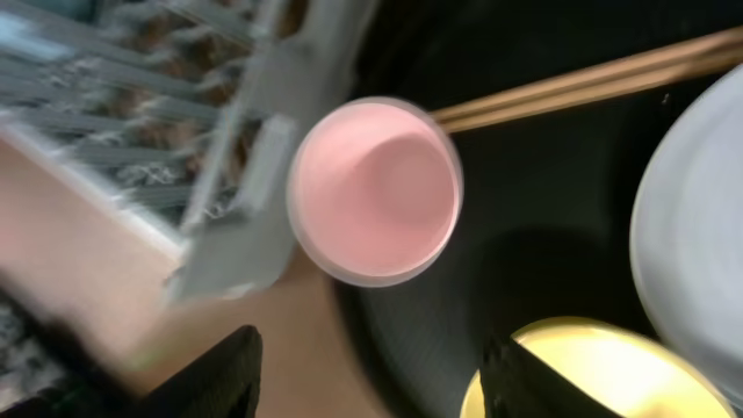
[request] How far away from the viewer does the plate seen at (691, 221) sit? No need to be exact. Don't use digits.
[reply] nineteen centimetres
[request] Does reaching the plate seen at (691, 221) mean moving the hand left or right?
[reply] right
